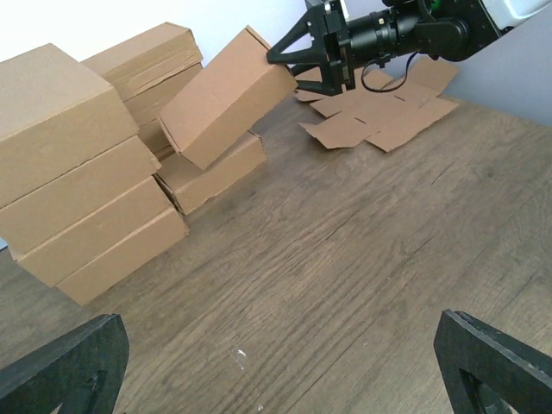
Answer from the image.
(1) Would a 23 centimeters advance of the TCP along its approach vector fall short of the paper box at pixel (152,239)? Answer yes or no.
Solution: Yes
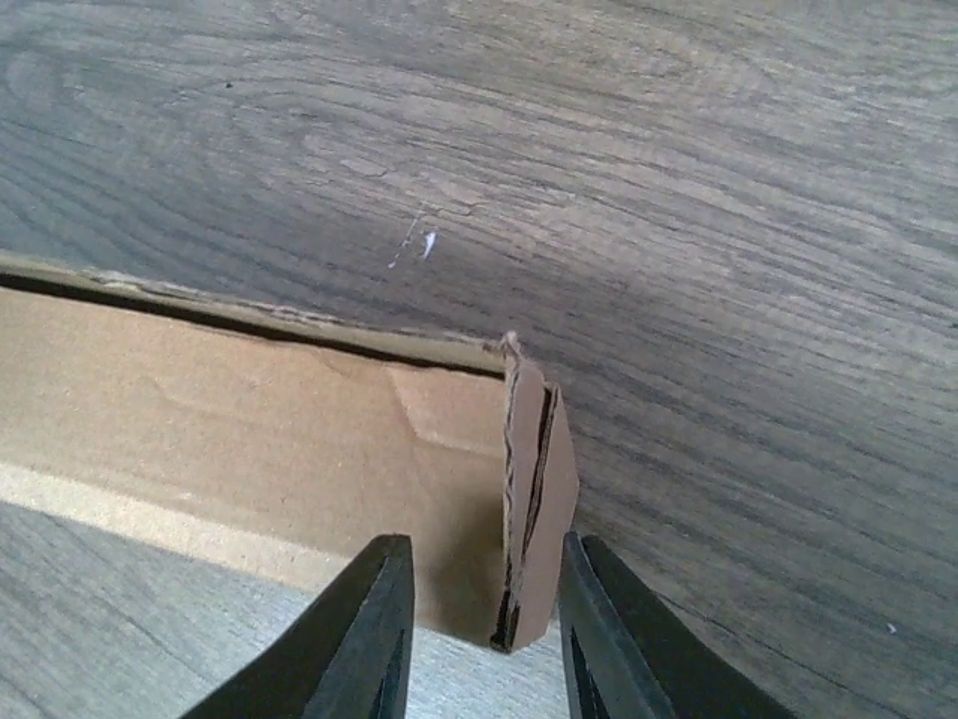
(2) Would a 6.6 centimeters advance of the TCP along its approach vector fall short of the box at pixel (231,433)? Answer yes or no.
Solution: No
